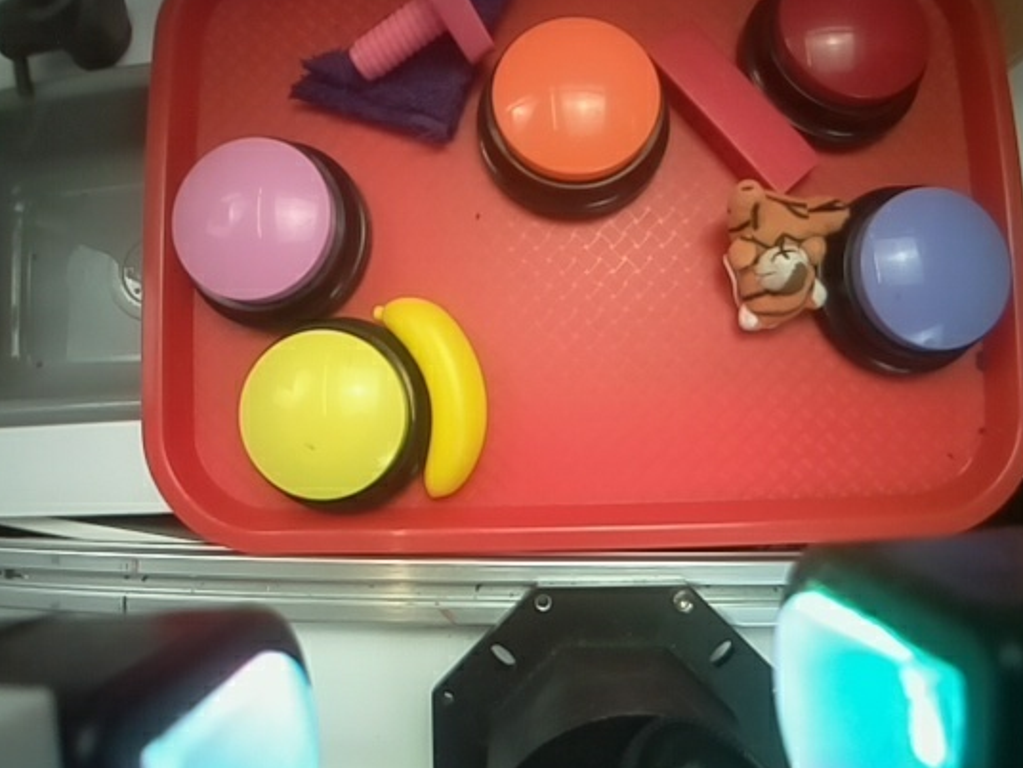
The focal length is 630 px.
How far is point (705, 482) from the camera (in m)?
0.29
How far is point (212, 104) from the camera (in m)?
0.29
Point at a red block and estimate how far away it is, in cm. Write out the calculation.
Location: (735, 111)
Edge pixels: (663, 38), (797, 183)
Apparent span = √((797 - 663)² + (183 - 38)²) = 197 px
True span ≈ 9.1 cm
Distance from the camera = focal length × true span / apparent span = 630 × 9.1 / 197 = 29.1 cm
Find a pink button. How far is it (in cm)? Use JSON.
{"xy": [260, 222], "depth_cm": 26.1}
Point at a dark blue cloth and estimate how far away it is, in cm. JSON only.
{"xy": [401, 79], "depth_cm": 28.0}
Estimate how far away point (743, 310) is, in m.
0.28
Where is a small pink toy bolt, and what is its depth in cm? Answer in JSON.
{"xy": [417, 21], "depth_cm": 26.0}
